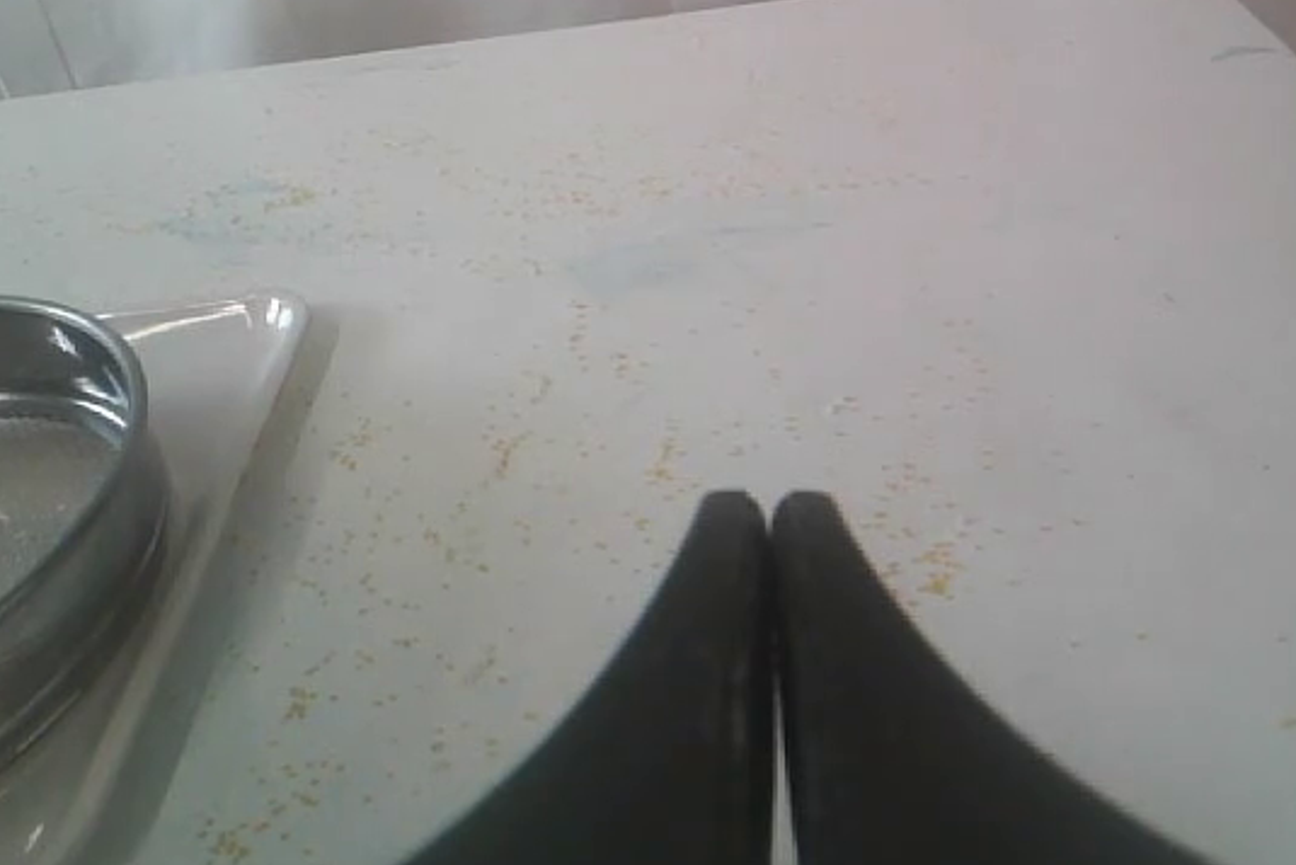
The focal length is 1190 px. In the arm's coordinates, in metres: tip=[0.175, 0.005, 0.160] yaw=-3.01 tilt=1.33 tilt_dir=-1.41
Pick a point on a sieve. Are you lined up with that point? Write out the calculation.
Sieve: pixel (71, 480)
Spot straight below the gripper: below the image
Offset right in the image ≈ -0.236 m
Offset up in the image ≈ 0.208 m
Image right, in the arm's axes = (cos(yaw), sin(yaw)) = (cos(-3.01), sin(-3.01)) = (-0.991, -0.131)
Image up, in the arm's axes = (-sin(yaw), cos(yaw)) = (0.131, -0.991)
Move = offset right * image right + offset up * image up = -0.236 * (-0.991, -0.131) + 0.208 * (0.131, -0.991) = (0.261, -0.175) m
Goal = tip + move = (0.175, 0.005) + (0.261, -0.175) = (0.436, -0.170) m
Length of the move = sqrt(0.261^2 + (-0.175)^2) = 0.314 m
Lined up (within 0.02 m)? 0.314 >= 0.02, so no
